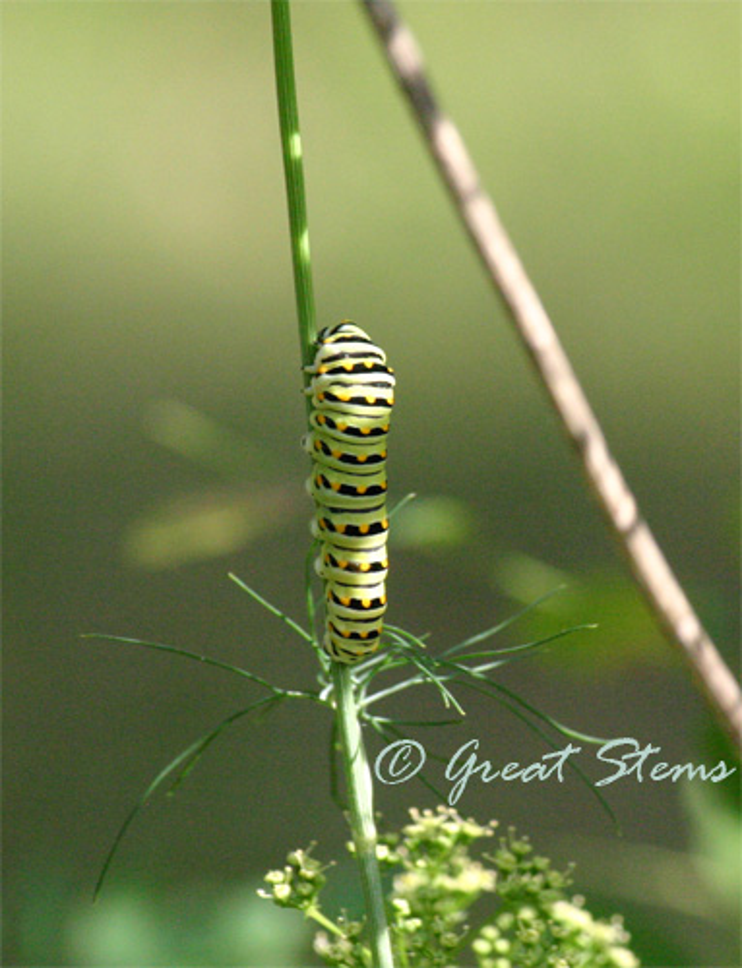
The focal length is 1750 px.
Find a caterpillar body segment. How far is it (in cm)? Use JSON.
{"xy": [349, 484], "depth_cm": 20.6}
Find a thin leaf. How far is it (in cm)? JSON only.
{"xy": [165, 775], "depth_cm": 22.7}
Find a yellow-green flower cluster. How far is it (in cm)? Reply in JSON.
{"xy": [295, 881], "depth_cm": 21.8}
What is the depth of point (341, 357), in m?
0.21
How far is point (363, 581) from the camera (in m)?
0.21
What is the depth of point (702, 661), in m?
0.14
